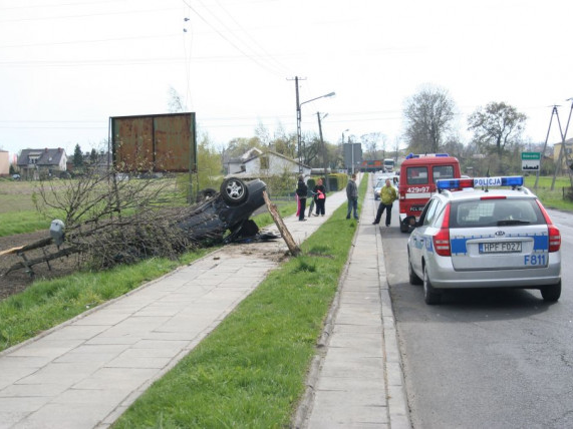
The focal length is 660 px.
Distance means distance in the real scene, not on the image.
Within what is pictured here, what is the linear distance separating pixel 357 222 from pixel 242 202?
10.5 meters

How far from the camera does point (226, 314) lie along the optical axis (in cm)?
863

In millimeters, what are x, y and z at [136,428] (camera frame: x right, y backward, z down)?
(-999, -4425, 1431)

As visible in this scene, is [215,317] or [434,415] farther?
[215,317]

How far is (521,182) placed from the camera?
32.6ft

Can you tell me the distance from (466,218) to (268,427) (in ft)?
17.8

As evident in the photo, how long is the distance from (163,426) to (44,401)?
4.63ft

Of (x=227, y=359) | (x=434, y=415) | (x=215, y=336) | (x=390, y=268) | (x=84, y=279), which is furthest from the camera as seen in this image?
(x=390, y=268)

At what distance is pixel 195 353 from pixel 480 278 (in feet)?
13.4

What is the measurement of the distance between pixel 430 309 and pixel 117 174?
7.54 m

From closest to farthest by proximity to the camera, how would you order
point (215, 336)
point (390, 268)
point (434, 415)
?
point (434, 415) < point (215, 336) < point (390, 268)

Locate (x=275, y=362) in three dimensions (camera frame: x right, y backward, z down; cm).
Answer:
(-10, -583, 130)

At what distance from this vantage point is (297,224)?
2568cm

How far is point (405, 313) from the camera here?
352 inches

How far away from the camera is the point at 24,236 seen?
22.4 m

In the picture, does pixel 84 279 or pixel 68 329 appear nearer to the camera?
pixel 68 329

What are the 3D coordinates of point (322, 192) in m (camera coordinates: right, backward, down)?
(1.61, -29.69, -0.96)

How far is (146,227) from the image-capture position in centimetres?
1356

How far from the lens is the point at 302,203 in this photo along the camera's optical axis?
2684 centimetres

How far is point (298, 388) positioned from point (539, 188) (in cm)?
5594

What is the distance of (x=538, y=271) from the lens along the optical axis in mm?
8553

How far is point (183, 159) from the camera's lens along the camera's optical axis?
19848 mm

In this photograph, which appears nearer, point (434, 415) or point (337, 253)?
point (434, 415)
